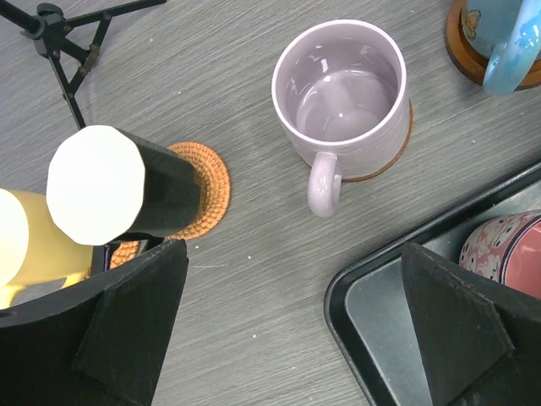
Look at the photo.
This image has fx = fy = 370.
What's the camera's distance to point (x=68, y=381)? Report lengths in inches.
3.0in.
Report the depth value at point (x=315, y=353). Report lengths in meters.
0.322m.
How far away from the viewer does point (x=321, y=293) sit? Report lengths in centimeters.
32.6cm.
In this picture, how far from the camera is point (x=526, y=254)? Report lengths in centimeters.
26.8cm.
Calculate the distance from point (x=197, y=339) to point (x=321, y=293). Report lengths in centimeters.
13.1cm.
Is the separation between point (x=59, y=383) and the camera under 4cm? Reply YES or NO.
NO.
